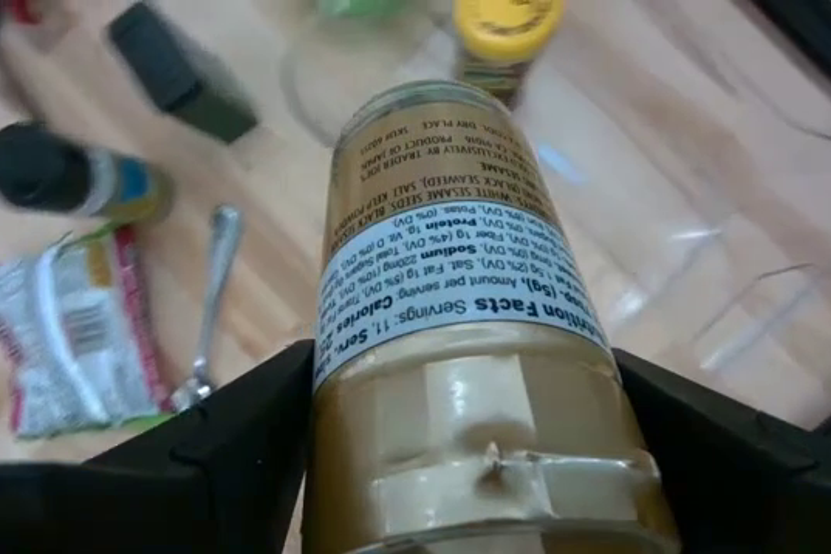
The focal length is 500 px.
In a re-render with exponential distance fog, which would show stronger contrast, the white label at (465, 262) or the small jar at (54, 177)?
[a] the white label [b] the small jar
[a]
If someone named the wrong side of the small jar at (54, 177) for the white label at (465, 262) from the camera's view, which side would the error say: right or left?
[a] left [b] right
[a]
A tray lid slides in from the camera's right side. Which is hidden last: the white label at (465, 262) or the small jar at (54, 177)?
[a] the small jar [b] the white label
[a]
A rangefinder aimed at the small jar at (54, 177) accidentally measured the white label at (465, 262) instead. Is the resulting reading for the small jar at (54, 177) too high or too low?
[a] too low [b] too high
[a]
